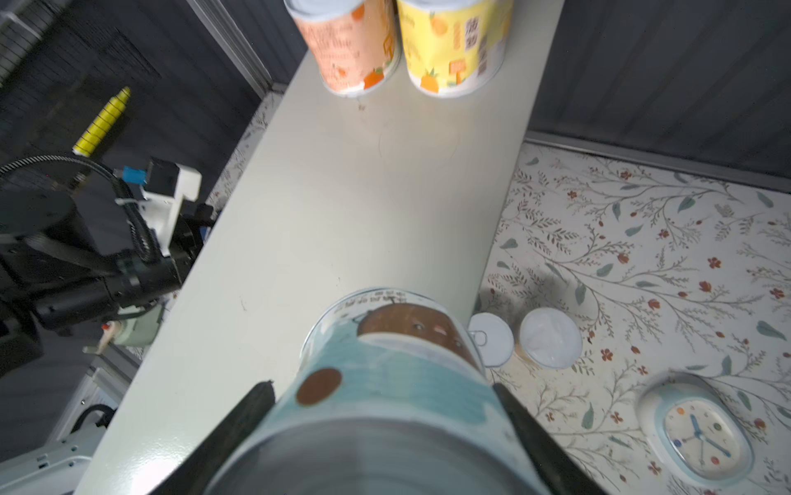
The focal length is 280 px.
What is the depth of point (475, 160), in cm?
19.2
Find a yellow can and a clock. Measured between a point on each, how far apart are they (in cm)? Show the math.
Yellow can: pixel (454, 35), depth ≈ 17.0 cm
Clock: pixel (696, 437), depth ≈ 35.3 cm
Gap across the image ≈ 50.0 cm
Depth gap = 35.3 - 17.0 = 18.3 cm
Straight-line distance = √(gap across the image² + depth gap²) = √(50.0² + 18.3²) = 53.2 cm
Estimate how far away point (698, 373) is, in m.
0.393
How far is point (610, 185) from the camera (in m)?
0.497
